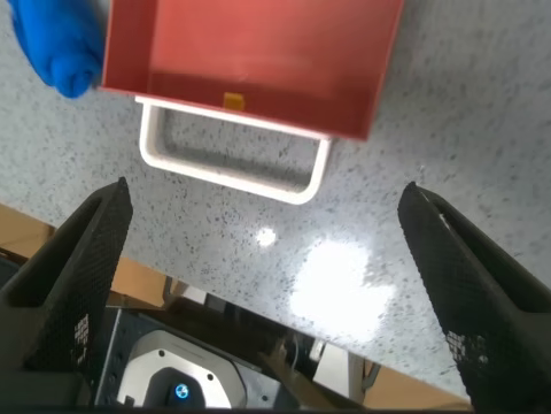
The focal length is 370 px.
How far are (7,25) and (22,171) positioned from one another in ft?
0.480

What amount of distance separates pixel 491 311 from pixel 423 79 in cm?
22.6

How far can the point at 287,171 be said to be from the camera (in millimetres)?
304

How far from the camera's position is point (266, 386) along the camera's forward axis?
0.387m

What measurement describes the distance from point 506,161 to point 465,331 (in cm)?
21.5

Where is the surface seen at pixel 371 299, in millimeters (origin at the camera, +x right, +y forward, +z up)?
(75, 304, -73)

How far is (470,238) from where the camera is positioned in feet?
0.329

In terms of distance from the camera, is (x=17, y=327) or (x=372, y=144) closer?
(x=17, y=327)

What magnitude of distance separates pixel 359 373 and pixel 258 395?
0.616 metres

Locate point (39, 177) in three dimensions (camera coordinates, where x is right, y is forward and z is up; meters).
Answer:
(-0.246, 0.365, 0.031)

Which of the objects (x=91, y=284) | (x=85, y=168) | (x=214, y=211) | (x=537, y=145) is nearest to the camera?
(x=91, y=284)

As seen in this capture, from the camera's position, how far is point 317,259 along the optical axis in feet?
1.014

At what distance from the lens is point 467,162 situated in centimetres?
27.4

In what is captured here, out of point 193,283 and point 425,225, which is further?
point 193,283

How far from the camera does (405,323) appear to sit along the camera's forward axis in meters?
0.300

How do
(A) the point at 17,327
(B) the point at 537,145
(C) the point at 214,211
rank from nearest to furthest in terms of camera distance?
(A) the point at 17,327, (B) the point at 537,145, (C) the point at 214,211

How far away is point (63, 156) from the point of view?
0.354 m

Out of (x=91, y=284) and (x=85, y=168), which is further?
(x=85, y=168)

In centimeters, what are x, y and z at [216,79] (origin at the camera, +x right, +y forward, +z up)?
(-4.9, 30.5, 10.5)

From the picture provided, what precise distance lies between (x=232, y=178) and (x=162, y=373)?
258mm

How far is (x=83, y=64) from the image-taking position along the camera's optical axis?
0.941 feet

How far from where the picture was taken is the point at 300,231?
1.014 feet

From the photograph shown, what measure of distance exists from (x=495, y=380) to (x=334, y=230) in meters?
0.221
